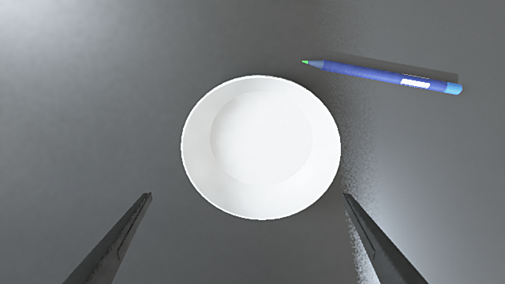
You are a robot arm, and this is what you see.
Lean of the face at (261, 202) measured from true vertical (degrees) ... 35
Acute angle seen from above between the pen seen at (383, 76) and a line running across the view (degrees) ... 9
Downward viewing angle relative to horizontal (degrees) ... 66
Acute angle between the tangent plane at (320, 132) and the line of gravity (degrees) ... 47
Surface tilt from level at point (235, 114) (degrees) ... 0
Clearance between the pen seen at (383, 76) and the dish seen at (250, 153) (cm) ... 2.0
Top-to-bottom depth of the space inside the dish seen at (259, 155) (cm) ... 2.6
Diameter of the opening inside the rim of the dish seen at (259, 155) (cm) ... 11.6
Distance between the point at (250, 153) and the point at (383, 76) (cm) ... 11.7
